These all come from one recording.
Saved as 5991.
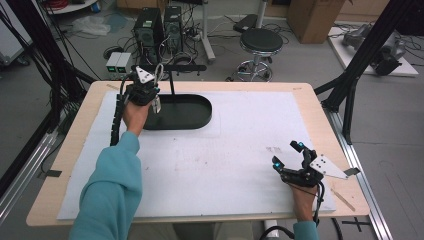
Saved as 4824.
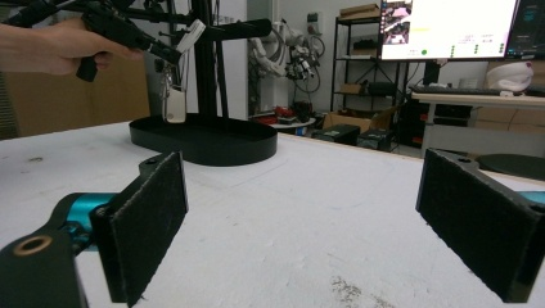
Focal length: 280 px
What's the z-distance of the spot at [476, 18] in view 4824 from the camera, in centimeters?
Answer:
Roughly 137.1 centimeters.
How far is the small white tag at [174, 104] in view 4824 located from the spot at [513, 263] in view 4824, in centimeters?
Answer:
Roughly 47.3 centimeters.
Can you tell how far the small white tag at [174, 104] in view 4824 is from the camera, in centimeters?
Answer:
Roughly 46.9 centimeters.
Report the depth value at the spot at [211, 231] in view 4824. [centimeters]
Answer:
Roughly 23.2 centimeters.
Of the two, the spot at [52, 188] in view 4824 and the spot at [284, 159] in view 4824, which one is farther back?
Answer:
The spot at [284, 159] in view 4824.
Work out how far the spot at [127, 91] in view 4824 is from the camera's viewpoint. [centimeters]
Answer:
Roughly 141.3 centimeters.
